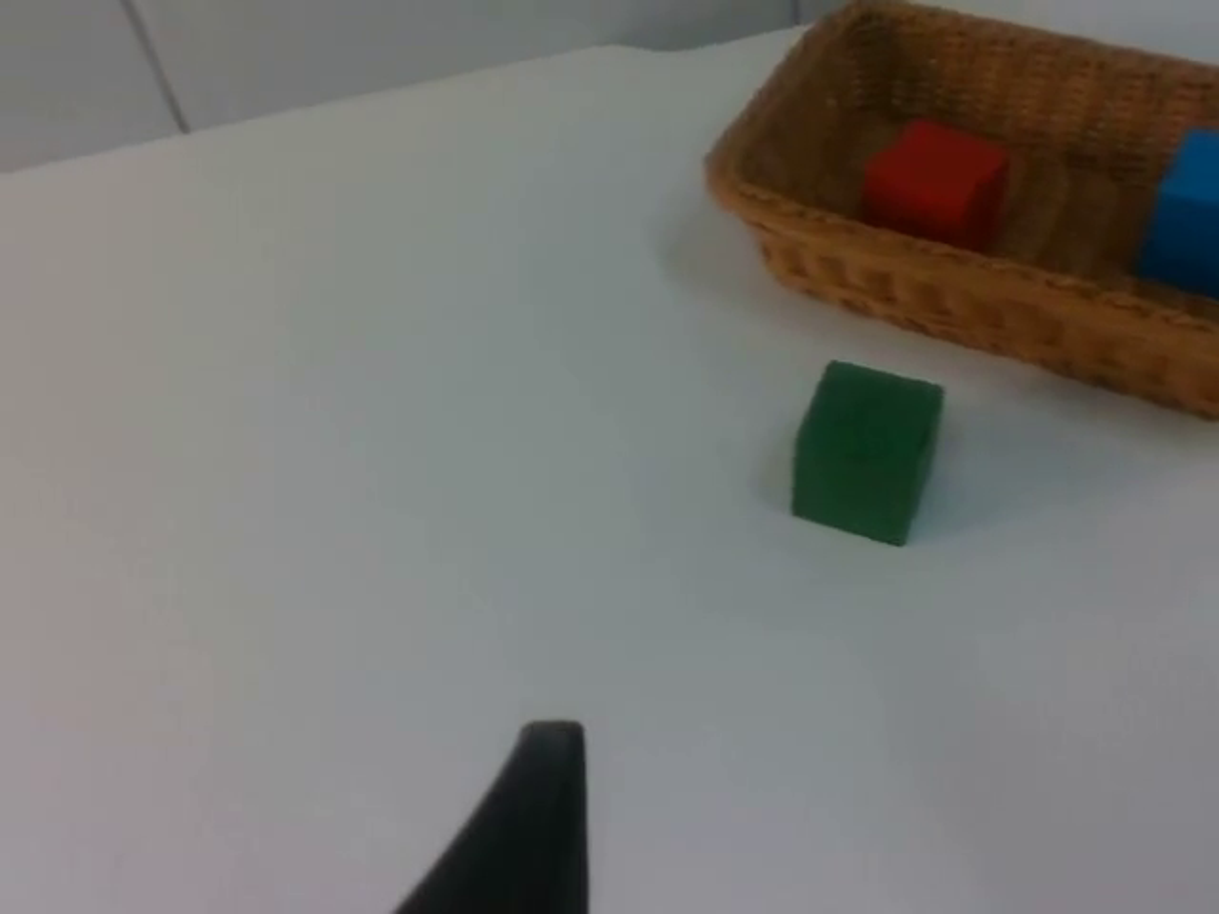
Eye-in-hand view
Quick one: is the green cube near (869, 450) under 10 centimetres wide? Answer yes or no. Yes
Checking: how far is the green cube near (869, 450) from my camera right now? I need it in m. Around 0.452 metres
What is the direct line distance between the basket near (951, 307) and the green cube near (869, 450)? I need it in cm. Around 11.1 centimetres
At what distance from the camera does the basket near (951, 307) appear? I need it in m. Around 0.525 metres
